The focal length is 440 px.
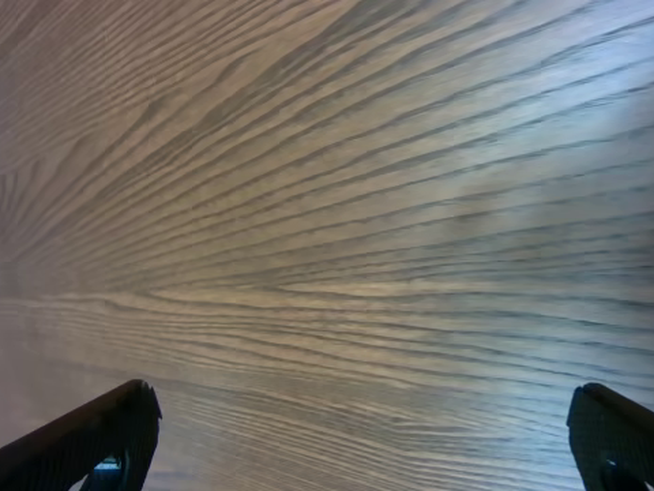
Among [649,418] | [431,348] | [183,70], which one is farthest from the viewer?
[183,70]

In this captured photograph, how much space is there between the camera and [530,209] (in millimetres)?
157

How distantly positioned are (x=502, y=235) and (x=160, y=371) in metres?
0.299

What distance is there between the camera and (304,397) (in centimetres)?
26.4

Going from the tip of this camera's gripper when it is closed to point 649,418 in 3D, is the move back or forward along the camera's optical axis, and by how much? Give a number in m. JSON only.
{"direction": "back", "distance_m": 0.025}

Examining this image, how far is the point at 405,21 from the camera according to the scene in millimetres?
167

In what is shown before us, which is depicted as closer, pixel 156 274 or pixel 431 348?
pixel 431 348

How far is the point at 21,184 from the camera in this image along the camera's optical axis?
1.391 feet

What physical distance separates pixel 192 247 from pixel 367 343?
0.134 meters

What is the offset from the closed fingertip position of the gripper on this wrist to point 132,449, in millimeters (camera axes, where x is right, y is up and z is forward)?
(-45, -5, -6)

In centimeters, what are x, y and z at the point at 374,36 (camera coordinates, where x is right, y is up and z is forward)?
(1.9, 8.4, 17.7)

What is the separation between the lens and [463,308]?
0.185m

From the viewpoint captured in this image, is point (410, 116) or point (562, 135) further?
point (410, 116)

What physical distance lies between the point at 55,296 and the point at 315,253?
1.122 feet

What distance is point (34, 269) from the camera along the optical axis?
460mm

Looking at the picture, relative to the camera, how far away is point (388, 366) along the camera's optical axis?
0.717ft

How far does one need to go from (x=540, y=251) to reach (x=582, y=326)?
0.105 ft

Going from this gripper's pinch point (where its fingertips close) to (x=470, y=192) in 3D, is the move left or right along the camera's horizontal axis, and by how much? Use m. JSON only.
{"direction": "right", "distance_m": 0.049}

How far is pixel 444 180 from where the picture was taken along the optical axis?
0.574 feet

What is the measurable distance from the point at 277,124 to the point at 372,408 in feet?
0.505

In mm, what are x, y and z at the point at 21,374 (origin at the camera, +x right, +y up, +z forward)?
(-384, -162, 586)

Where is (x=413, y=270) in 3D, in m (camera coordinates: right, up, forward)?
(0.039, -0.011, 0.195)

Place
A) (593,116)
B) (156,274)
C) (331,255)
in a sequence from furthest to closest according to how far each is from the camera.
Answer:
(156,274)
(331,255)
(593,116)

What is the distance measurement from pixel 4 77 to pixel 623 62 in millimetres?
445

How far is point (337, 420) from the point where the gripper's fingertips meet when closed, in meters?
0.171

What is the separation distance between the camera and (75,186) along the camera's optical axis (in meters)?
0.361

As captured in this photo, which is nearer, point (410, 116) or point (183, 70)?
point (410, 116)
